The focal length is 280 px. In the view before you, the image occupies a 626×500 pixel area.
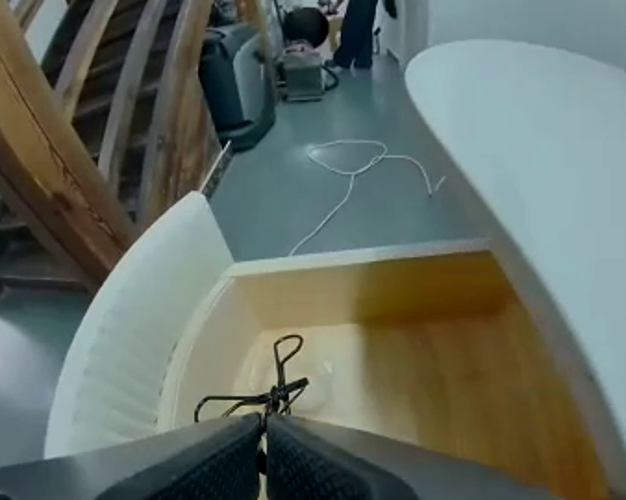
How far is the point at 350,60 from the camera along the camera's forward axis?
9.049 feet

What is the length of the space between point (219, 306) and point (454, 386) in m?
0.236

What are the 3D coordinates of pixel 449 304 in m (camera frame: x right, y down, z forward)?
(0.147, 0.056, 0.288)

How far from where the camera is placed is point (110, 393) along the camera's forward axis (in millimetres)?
118

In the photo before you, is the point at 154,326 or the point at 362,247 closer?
the point at 154,326

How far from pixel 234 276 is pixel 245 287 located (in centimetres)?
1.8

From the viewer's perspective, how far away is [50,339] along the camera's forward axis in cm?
85.5

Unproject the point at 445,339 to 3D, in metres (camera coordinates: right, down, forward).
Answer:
(0.142, 0.091, 0.279)

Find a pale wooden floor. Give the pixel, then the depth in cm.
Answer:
[454, 371], 25.5 cm

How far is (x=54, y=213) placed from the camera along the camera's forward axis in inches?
16.13

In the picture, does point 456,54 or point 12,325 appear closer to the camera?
point 456,54

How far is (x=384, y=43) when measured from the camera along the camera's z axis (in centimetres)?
330.3

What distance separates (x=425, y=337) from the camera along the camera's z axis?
0.928ft

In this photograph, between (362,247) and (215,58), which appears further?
(215,58)

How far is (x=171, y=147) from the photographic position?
1043 mm

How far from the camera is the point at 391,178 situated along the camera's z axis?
1386 millimetres

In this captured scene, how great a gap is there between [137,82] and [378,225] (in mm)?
1007

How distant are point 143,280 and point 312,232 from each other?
3.339ft
